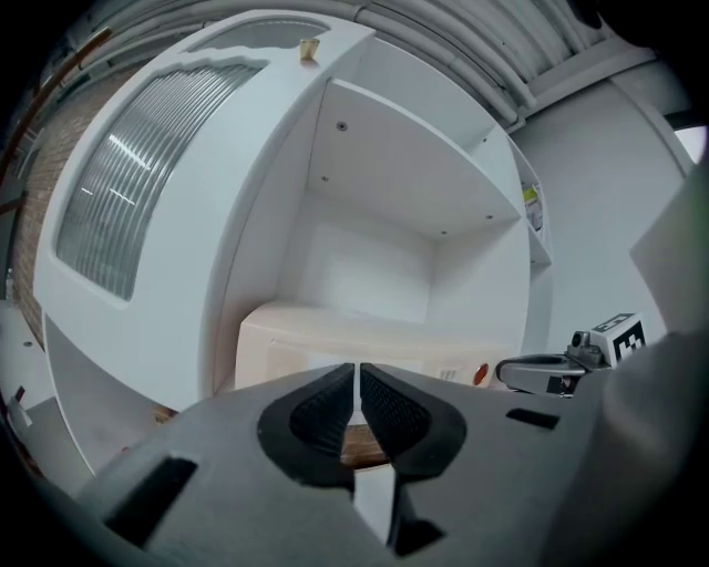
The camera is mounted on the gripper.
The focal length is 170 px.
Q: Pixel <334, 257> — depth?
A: Pixel <334, 257> sits about 14.0 inches away.
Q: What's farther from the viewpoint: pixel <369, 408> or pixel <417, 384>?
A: Pixel <369, 408> is further.
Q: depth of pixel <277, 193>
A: Somewhere near 5.6 inches.
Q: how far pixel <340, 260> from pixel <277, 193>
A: It comes to 8.8 inches.
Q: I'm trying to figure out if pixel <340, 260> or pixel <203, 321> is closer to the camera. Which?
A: It looks like pixel <203, 321> is nearer.
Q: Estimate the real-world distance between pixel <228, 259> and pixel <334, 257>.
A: About 10.8 inches.
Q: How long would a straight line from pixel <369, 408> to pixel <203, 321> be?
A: Somewhere around 4.4 inches.
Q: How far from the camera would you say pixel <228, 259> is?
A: That's 3.4 inches.
